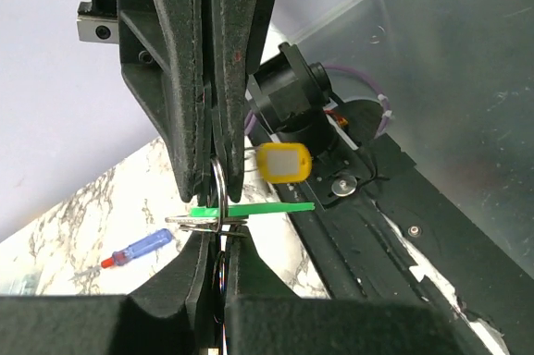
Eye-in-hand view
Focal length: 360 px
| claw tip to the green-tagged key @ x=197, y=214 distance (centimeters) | 4.1 |
